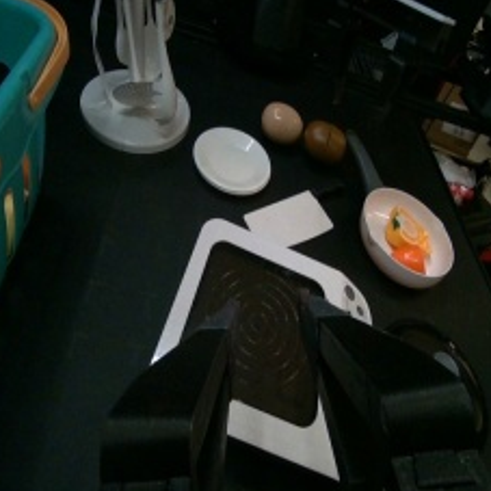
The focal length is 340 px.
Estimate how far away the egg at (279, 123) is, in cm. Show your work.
True size ≈ 5.3 cm
Endpoints: (262, 123), (301, 123)
Size in pixels = 301 - 262 = 39 px
Distance = focal length * true size / size in pixels = 340 * 5.3 / 39 = 46.2 cm
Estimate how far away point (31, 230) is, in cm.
30.4
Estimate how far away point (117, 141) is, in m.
0.383
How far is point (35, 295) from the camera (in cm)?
27.5
